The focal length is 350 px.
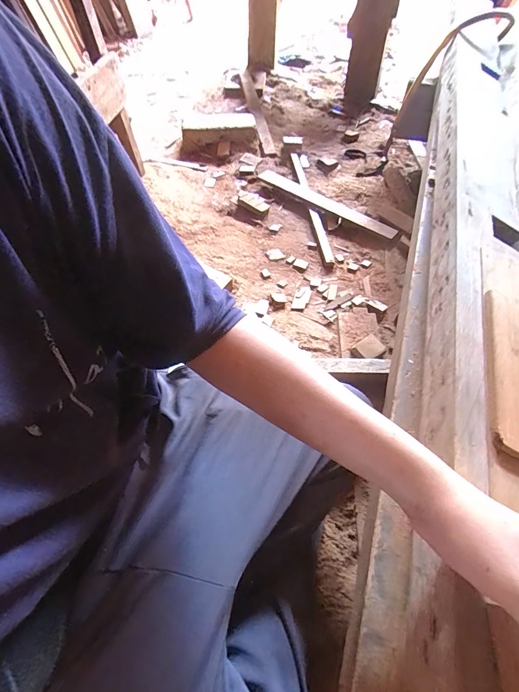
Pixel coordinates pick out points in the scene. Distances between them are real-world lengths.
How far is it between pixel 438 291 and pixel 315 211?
27.60 inches

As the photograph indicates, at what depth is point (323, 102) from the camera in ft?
5.077

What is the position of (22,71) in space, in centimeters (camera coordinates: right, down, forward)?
(-13.2, -15.3, 19.3)

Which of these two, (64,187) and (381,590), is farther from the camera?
(381,590)

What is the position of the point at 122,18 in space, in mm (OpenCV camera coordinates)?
(-822, -1972, 2087)

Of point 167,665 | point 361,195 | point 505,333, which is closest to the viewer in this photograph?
point 167,665

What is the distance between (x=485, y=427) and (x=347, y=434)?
0.165 meters

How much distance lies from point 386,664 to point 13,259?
1.381 feet

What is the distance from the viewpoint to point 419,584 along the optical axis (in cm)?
30.4

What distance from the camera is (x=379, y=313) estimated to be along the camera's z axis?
84.9 centimetres

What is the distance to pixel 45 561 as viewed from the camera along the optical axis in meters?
0.272

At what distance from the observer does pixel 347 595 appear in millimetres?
556

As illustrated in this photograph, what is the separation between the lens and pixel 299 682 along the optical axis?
413mm

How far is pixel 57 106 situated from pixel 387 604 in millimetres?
461

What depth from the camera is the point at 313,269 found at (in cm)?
96.2

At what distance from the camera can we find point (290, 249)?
1.011 m

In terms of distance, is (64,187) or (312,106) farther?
(312,106)

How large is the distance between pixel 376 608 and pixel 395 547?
55 millimetres

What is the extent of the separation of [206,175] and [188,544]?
1188 millimetres

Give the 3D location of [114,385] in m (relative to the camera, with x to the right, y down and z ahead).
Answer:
(-0.169, 0.046, 0.403)

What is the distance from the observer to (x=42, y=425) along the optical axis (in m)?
0.298

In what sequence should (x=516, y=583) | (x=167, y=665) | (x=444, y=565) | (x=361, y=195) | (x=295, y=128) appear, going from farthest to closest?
(x=295, y=128) → (x=361, y=195) → (x=167, y=665) → (x=444, y=565) → (x=516, y=583)

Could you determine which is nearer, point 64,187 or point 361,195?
point 64,187
